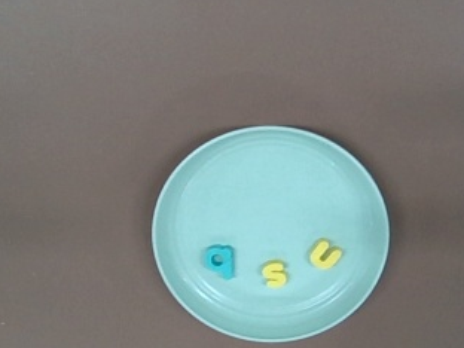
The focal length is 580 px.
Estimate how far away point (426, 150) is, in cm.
47.4
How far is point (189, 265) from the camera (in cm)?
51.7
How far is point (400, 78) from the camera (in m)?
0.453
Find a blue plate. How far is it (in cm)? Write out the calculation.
Location: (263, 194)
Edges: (152, 234), (388, 234)
Span in pixels = 388 - 152 = 236 px
Physical span ≈ 20.1 cm
Depth = focal length × physical span / span in pixels = 580 × 20.1 / 236 = 49.4 cm
